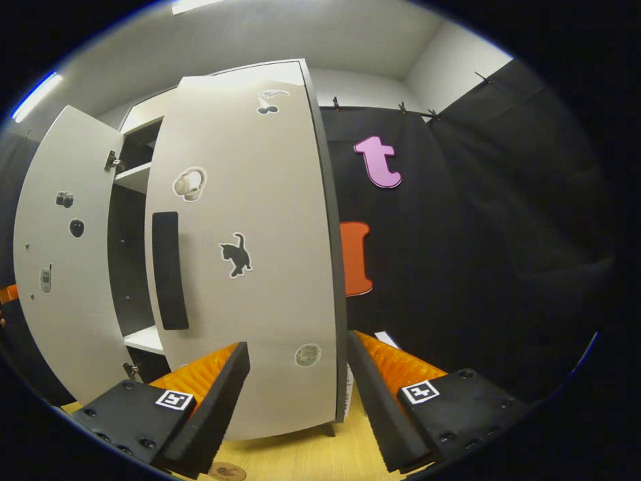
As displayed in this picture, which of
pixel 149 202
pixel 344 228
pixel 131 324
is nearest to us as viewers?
pixel 149 202

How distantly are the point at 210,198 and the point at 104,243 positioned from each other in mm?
359

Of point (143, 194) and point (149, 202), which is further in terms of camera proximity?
point (143, 194)

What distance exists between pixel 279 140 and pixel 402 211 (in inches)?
29.93

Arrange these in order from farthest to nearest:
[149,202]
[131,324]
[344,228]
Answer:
1. [344,228]
2. [131,324]
3. [149,202]

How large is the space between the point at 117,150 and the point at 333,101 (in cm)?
119.4

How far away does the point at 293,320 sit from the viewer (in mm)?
309

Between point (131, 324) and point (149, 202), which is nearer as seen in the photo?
point (149, 202)

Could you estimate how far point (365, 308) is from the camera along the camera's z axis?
0.90 m

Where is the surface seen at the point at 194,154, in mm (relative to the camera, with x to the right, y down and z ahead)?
(-207, -171, 299)

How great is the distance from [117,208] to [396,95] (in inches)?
67.21

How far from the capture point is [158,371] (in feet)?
1.43

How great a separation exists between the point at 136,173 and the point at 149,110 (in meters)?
0.23

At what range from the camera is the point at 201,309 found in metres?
0.28

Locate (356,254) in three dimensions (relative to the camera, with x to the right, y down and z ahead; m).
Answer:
(0.156, 0.065, 0.924)

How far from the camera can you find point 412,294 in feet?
2.94

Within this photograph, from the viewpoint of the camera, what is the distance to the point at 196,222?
0.29m

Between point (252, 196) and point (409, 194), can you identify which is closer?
point (252, 196)

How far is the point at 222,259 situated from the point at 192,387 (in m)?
0.25

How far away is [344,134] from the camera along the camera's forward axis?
3.282ft

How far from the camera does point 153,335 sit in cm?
40.7

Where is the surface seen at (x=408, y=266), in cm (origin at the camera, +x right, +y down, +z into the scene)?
(39.8, 12.6, 91.4)

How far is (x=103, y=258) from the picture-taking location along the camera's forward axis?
1.066 ft
